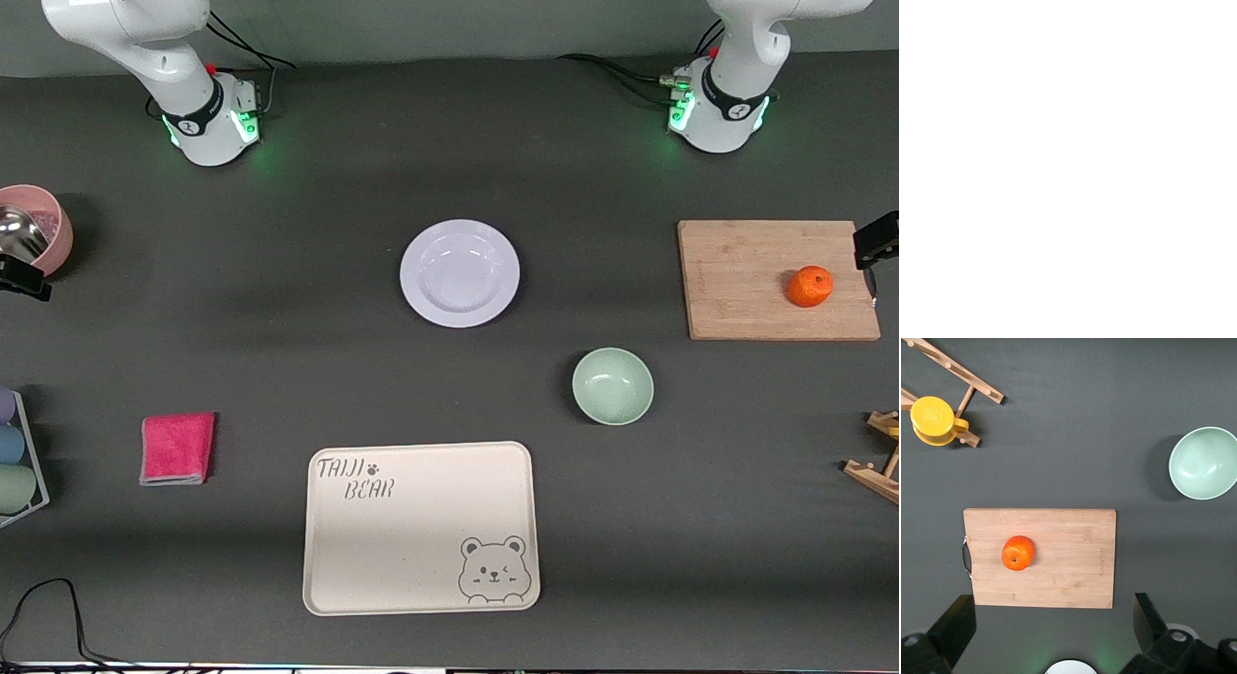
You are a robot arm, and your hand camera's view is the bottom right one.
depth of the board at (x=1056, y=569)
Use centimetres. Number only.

61.8

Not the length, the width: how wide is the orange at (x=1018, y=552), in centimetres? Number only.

6.6

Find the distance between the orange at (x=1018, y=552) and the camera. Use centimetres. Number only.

55.1

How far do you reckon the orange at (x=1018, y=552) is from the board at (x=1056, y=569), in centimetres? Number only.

11.1

